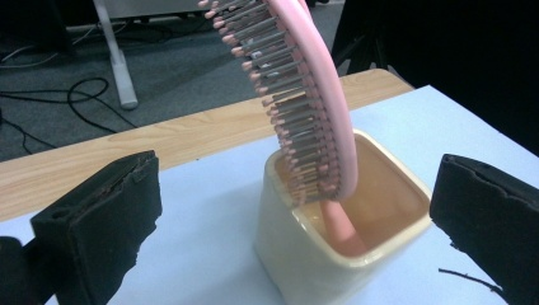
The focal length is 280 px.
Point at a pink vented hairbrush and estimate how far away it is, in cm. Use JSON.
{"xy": [319, 142], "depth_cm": 10.8}
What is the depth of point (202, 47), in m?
1.68
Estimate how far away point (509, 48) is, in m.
0.66
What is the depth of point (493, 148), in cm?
36.5
